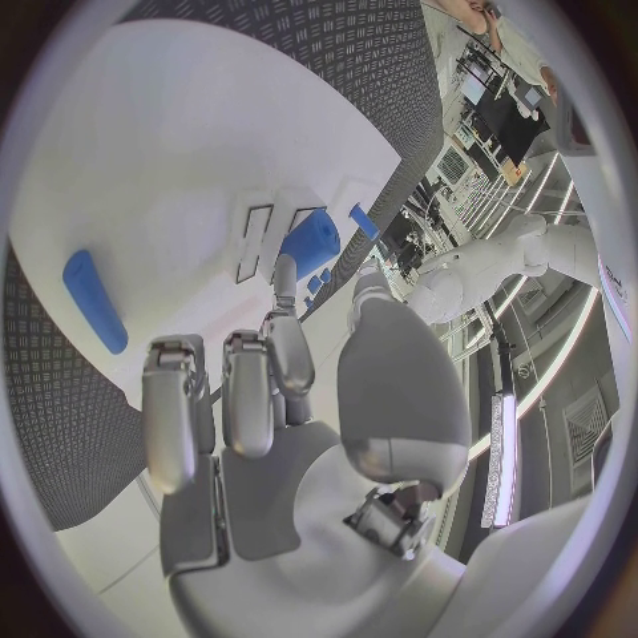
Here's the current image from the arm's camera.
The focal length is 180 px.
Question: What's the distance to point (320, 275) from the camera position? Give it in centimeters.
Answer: 33.0 centimeters

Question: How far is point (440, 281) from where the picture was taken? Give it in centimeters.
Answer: 30.0 centimeters

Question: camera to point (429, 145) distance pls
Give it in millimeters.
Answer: 296 millimeters

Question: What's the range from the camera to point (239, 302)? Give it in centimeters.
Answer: 17.5 centimeters

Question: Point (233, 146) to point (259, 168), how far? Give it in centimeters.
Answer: 2.2 centimeters

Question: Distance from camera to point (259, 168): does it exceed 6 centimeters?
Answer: yes

